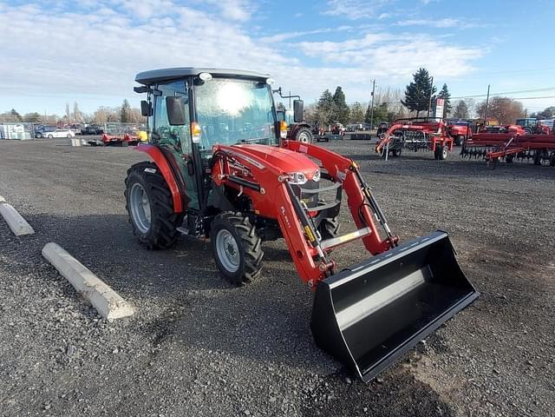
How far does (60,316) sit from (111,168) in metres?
12.7

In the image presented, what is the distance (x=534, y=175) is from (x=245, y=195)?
1254cm

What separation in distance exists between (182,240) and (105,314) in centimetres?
241

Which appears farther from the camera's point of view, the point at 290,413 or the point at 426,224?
the point at 426,224

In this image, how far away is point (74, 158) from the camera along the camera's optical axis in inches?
780

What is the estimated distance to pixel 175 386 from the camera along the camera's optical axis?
277 centimetres

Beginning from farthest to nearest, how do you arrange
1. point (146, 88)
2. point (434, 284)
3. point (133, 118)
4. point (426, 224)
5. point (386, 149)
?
point (133, 118) → point (386, 149) → point (426, 224) → point (146, 88) → point (434, 284)

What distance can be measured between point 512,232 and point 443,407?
4674mm

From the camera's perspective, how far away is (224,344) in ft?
10.7

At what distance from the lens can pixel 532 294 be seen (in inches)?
161

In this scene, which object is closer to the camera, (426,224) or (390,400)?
(390,400)

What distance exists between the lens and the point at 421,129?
1895 cm

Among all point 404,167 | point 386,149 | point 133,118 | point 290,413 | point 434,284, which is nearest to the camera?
point 290,413

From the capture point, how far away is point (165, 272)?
480 centimetres

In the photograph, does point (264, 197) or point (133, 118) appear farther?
point (133, 118)

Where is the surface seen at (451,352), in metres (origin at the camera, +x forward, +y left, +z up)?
(3.13, -1.40, -1.15)

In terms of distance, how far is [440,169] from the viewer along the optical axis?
14.7m

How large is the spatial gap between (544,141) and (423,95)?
2116 inches

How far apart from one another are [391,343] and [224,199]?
8.22 feet

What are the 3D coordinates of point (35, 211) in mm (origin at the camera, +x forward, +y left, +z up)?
(7914, 4922, -62)

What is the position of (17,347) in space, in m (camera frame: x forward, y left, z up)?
(3.24, 2.16, -1.15)

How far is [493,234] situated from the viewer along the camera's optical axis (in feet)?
20.1

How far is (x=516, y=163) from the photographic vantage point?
1684 cm
